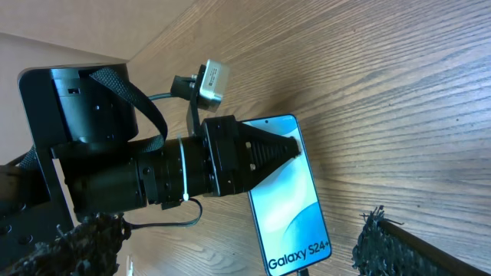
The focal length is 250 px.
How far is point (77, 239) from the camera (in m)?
0.071
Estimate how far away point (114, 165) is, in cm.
19.9
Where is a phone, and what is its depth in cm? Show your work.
Position in the image: (285, 206)
Opposite edges: (250, 201), (314, 186)
Size in pixels = √((314 - 250)² + (201 - 186)²) = 66 px
Physical size ≈ 7.1 cm
Depth = focal length × physical size / size in pixels = 250 × 7.1 / 66 = 26.9 cm
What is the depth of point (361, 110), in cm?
29.1
